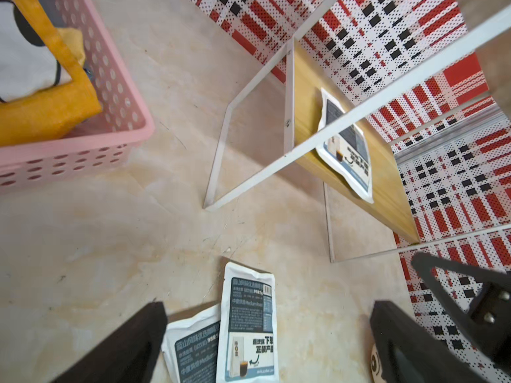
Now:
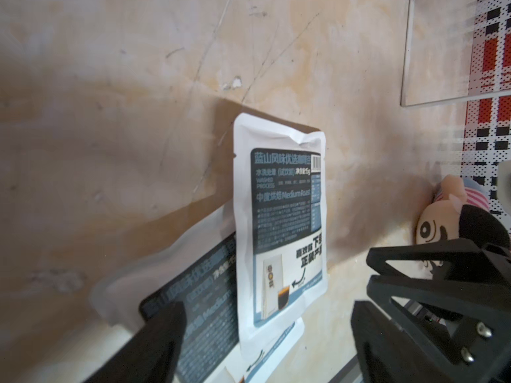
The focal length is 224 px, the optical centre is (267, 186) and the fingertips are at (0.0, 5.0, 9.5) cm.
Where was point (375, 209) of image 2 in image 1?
[320, 334]
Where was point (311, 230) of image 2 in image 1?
[263, 330]
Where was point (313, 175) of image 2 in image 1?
[264, 296]
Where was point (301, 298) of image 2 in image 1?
[256, 380]
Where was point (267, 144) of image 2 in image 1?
[239, 276]
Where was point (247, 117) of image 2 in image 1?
[231, 263]
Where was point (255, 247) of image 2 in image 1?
[229, 327]
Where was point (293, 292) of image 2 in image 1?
[250, 368]
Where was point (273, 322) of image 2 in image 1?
out of view
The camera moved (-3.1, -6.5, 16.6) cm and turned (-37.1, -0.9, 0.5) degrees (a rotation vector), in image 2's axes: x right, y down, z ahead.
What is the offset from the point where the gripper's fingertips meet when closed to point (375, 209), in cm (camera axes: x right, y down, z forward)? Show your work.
Match in image 1: (320, 334)
Lens distortion: small
Corrected for the turn = (320, 334) rotated by (37.1, 0.9, -0.5) degrees = (315, 172)
Parallax in x = 315 − 375 = -60 px
Pixels from centre = 315 − 267 = 48 px
Depth = (focal length × move right − pixels from centre × move ahead) ÷ parallax = (224 × (-3.1) − 48 × 16.6) ÷ (-60) = (-694.4 − 796.8) ÷ (-60) = -1491.2 ÷ (-60) = 24.9 cm
Right of the camera ≈ 11.9 cm
Down from the camera ≈ 2.4 cm
From the fingertips = (right, down, depth) − fingertips = (11.9, 2.4, 24.9) − (0.0, 5.0, 9.5) = (11.9, -2.6, 15.4) cm
Is that point where the fingertips would close? no
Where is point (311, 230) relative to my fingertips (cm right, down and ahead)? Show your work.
Match in image 1: (263, 330)
Lens distortion: small, but non-square pixels can throw off triangulation
Estimated depth ≈ 16.0 cm
Right of the camera ≈ 3.1 cm
Down from the camera ≈ 2.9 cm
From the fingertips = (right, down, depth) − fingertips = (3.1, 2.9, 16.0) − (0.0, 5.0, 9.5) = (3.1, -2.1, 6.5) cm
Is that point where the fingertips would close? no
